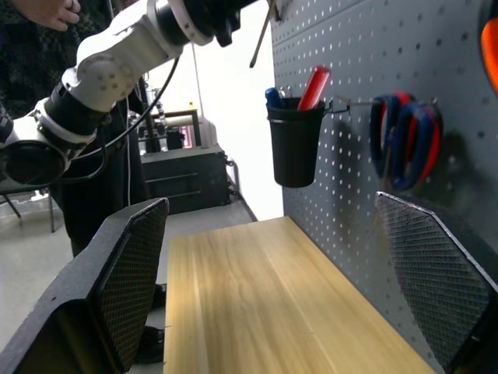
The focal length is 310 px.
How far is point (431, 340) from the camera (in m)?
0.07
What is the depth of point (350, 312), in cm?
42.1
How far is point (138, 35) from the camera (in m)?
0.28
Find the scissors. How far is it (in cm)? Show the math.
Location: (405, 146)
Opposite edges: (402, 190), (408, 95)
Size in the image = √((408 - 402)² + (190 - 95)²) = 95 px
Physical size ≈ 9.0 cm
Depth = focal length × physical size / size in the image = 310 × 9.0 / 95 = 29.4 cm
